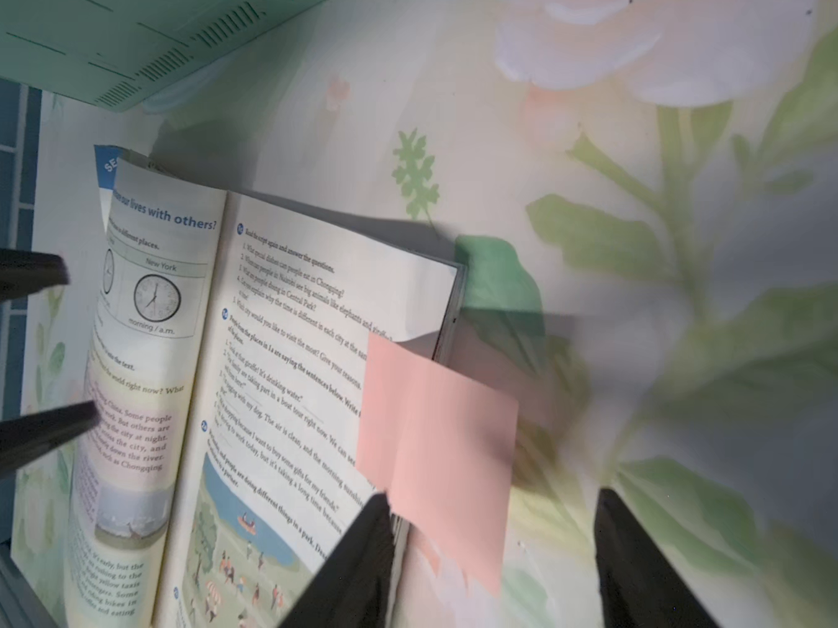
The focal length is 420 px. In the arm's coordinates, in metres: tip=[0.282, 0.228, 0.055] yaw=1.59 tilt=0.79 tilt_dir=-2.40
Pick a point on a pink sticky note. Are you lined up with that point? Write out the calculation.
Pink sticky note: at (436, 422)
Spot straight below the gripper: (556, 448)
Gap right in the image ≈ -0.031 m
Gap up in the image ≈ 0.008 m
Image right, in the arm's axes = (cos(yaw), sin(yaw)) = (cos(1.59), sin(1.59)) = (-0.019, 1.000)
Image up, in the arm's axes = (-sin(yaw), cos(yaw)) = (-1.000, -0.019)
Move = gap right × image right + gap up × image up = -0.031 × (-0.019, 1.000) + 0.008 × (-1.000, -0.019) = (-0.007, -0.031) m
Target = tip + move = (0.282, 0.228) + (-0.007, -0.031) = (0.275, 0.197) m
Distance to move = √((-0.007)² + (-0.031)²) = 0.032 m
Lined up (within 0.02 m)? 0.032 ≥ 0.02, so no
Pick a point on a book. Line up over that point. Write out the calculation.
Book: at (221, 492)
Spot straight below the gripper: (556, 448)
Gap right in the image ≈ -0.182 m
Gap up in the image ≈ -0.050 m
Image right, in the arm's axes = (cos(yaw), sin(yaw)) = (cos(1.59), sin(1.59)) = (-0.019, 1.000)
Image up, in the arm's axes = (-sin(yaw), cos(yaw)) = (-1.000, -0.019)
Move = gap right × image right + gap up × image up = -0.182 × (-0.019, 1.000) + (-0.050) × (-1.000, -0.019) = (0.053, -0.181) m
Target = tip + move = (0.282, 0.228) + (0.053, -0.181) = (0.335, 0.047) m
Distance to move = √(0.053² + (-0.181)²) = 0.189 m
Lined up before the move (within 0.02 m)? 0.189 ≥ 0.02, so no
